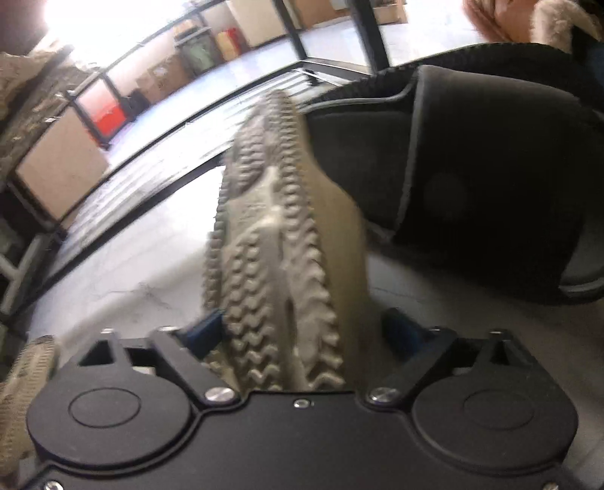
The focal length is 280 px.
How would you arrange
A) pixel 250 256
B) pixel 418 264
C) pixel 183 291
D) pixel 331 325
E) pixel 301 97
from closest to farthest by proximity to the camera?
pixel 331 325 → pixel 250 256 → pixel 418 264 → pixel 183 291 → pixel 301 97

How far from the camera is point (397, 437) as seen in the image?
0.141 ft

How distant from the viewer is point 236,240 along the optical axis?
0.439 ft

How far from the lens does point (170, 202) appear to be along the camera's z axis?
1.234ft

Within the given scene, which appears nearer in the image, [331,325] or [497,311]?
[331,325]

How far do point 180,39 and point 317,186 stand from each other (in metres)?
3.04

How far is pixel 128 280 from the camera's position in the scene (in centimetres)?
29.2

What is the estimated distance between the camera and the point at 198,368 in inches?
2.63

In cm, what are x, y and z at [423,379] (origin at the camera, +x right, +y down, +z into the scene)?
(3.0, 3.3, 6.1)

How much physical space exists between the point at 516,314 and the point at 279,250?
0.460 feet

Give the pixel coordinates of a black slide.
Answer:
(491, 177)

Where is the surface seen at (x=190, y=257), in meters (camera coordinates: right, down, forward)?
(-0.116, 0.008, 0.270)

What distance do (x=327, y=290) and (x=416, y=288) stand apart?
0.10 meters

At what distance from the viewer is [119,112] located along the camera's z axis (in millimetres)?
1960

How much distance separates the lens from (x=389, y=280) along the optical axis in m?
0.18

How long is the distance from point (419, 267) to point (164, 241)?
0.28 metres

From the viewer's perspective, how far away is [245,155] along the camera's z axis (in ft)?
0.52

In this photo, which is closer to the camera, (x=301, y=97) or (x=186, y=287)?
(x=186, y=287)
